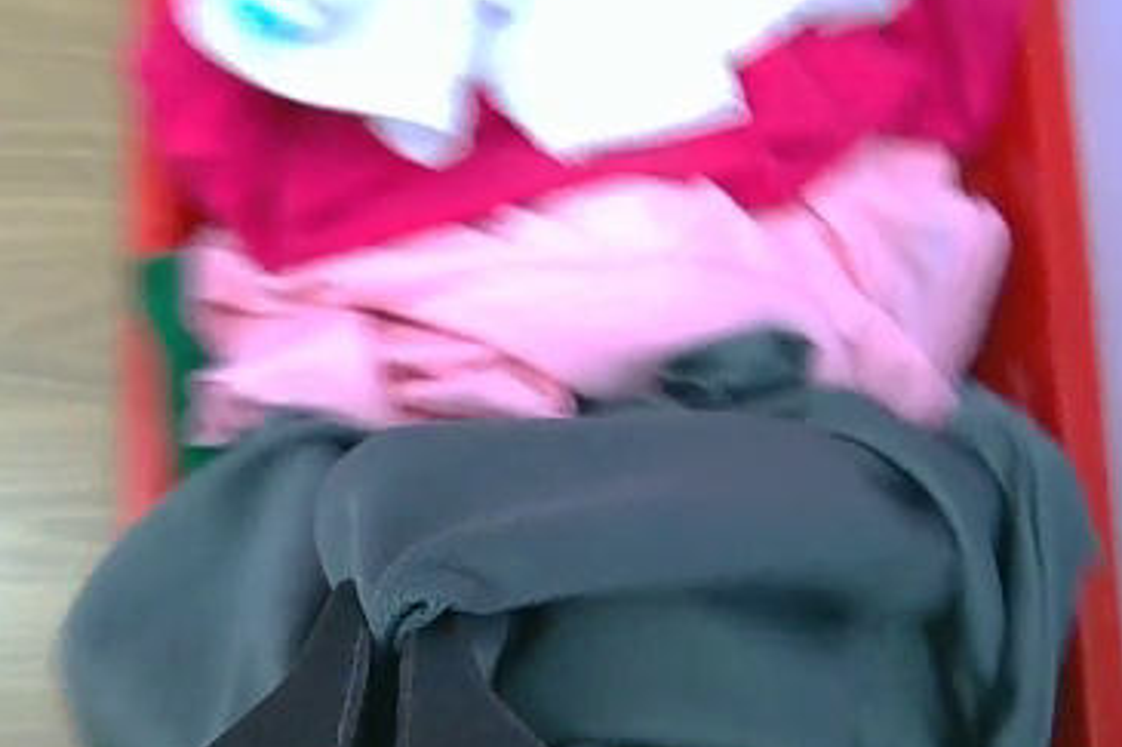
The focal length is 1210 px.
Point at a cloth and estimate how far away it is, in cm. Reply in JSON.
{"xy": [521, 312], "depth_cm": 33.1}
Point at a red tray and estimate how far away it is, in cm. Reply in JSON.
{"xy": [1040, 358], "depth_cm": 36.8}
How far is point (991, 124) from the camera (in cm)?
39.3
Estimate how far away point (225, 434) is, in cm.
34.3
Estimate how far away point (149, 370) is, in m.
0.348
